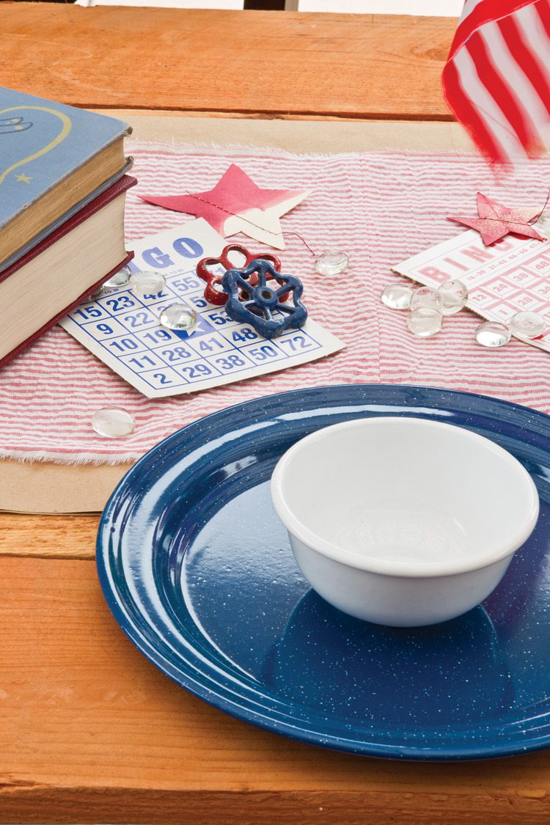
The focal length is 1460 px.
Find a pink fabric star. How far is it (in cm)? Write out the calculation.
Pixel: (224, 198)
Endpoints: (143, 199), (299, 191)
Size in pixels = √((299 - 143)² + (199 - 191)²) = 156 px
Actual size ≈ 11.5 cm
Depth = focal length · actual size / size in pixels = 1460 · 11.5 / 156 = 107.6 cm
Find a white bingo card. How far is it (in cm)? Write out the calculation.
Pixel: (176, 349)
Endpoints: (77, 307), (339, 349)
Size in pixels = √((339 - 77)² + (349 - 307)²) = 265 px
Actual size ≈ 16.7 cm
Depth = focal length · actual size / size in pixels = 1460 · 16.7 / 265 = 92.0 cm
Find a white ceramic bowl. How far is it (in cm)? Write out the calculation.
Pixel: (402, 515)
Endpoints: (273, 503), (531, 530)
Size in pixels = √((531 - 273)² + (530 - 503)²) = 259 px
Actual size ≈ 12.8 cm
Depth = focal length · actual size / size in pixels = 1460 · 12.8 / 259 = 72.2 cm
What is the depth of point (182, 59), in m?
1.29
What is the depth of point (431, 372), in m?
0.89
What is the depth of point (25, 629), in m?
0.70
